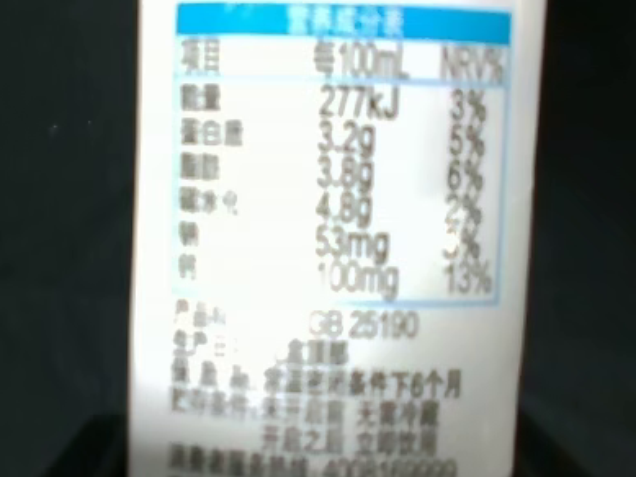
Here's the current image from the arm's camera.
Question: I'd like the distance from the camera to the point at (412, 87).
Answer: Roughly 86 millimetres from the viewpoint.

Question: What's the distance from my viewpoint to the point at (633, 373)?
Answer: 373 millimetres.

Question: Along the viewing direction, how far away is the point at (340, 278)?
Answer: That's 86 millimetres.

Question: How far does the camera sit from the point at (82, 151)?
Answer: The camera is 392 millimetres from the point at (82, 151).

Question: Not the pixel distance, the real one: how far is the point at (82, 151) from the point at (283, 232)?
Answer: Around 321 millimetres.

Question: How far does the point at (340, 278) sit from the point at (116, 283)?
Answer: Just about 306 millimetres.

